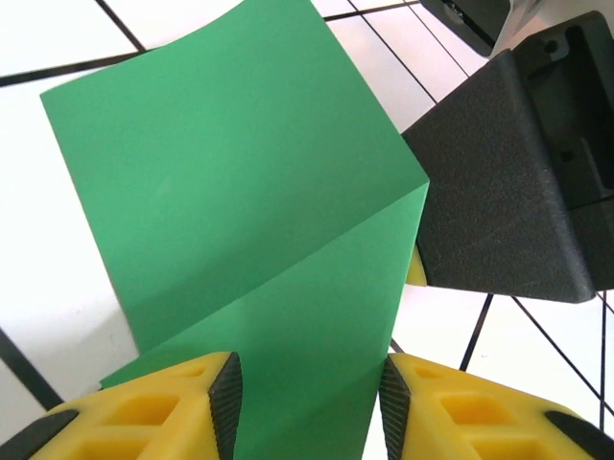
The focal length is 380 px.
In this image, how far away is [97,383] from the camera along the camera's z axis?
0.101 m

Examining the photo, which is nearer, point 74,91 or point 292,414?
point 292,414

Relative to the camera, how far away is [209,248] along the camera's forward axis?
0.112 m

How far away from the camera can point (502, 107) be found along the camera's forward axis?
85 mm

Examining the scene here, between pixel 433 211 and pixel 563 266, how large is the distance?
30mm

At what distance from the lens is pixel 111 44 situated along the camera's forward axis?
154 millimetres

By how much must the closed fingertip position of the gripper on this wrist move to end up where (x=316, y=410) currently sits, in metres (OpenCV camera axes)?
(0.001, 0.012, 0.003)

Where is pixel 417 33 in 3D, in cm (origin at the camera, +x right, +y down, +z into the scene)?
(10.3, -18.3, 34.6)

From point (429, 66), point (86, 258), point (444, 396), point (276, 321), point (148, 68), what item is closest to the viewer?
point (444, 396)

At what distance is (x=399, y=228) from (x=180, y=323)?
6.6 centimetres

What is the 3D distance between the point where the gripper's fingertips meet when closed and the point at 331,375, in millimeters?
5

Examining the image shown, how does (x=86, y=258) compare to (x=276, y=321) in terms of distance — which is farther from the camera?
(x=86, y=258)

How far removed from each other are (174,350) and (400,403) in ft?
0.189

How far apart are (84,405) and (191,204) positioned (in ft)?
0.213

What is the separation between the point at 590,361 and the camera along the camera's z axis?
0.805ft

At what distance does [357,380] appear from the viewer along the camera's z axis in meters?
0.093

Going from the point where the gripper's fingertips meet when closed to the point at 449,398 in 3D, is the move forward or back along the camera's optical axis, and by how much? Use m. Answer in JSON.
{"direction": "back", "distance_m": 0.024}

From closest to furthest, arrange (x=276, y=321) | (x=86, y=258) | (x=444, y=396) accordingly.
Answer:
(x=444, y=396) < (x=276, y=321) < (x=86, y=258)

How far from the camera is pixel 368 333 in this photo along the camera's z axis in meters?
0.092

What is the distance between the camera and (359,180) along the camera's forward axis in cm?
10.1

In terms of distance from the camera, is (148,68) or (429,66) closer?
(148,68)

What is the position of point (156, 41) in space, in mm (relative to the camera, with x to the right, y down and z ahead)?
(-66, -85, 168)

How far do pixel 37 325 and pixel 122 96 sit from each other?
0.081 metres

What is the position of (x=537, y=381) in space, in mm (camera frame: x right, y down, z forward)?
(127, 82, 205)

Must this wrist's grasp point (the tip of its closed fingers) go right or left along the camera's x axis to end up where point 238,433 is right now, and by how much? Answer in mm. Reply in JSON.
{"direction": "left", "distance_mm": 19}

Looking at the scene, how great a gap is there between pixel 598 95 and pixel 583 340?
9.05 inches

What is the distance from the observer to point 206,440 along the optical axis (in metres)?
0.071
